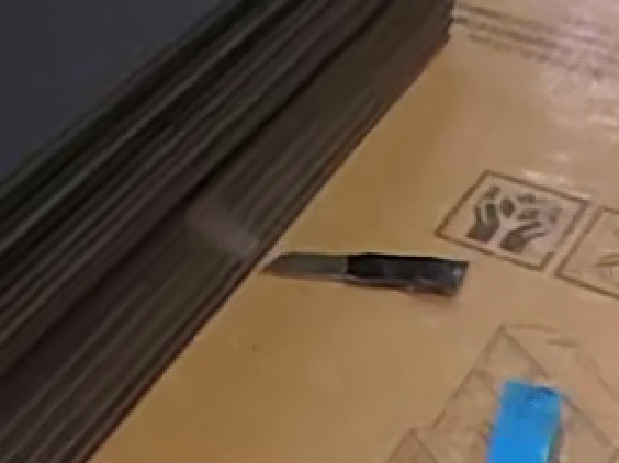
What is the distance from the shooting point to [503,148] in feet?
2.314

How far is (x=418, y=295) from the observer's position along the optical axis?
622 millimetres

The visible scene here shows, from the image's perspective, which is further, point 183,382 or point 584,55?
point 584,55

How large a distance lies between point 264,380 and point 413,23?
28.4 centimetres

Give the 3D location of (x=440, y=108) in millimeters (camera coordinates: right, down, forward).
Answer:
(76, -72, 733)

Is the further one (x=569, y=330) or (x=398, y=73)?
(x=398, y=73)

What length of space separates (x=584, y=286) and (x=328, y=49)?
0.194 m

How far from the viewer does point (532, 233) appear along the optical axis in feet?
2.164

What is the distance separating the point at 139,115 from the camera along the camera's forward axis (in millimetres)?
543

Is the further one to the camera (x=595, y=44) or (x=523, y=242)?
(x=595, y=44)

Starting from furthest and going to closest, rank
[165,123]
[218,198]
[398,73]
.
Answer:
[398,73], [218,198], [165,123]

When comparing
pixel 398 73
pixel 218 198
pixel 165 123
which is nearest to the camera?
pixel 165 123

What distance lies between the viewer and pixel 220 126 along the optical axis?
0.611 m

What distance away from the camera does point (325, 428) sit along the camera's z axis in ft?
1.857

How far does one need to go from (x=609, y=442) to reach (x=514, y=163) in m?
0.202

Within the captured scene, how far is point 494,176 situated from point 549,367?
0.142 m

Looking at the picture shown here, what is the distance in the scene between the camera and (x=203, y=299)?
2.030ft

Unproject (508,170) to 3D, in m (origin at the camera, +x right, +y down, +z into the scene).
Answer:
(0.110, -0.034, 0.696)

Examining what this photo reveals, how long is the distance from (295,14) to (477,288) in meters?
0.170

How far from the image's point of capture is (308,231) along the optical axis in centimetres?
65.0

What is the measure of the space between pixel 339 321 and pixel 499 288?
83 mm

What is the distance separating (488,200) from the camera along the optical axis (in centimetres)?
68.0

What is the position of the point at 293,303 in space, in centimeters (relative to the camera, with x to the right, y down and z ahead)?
(-0.8, 3.6, 61.8)
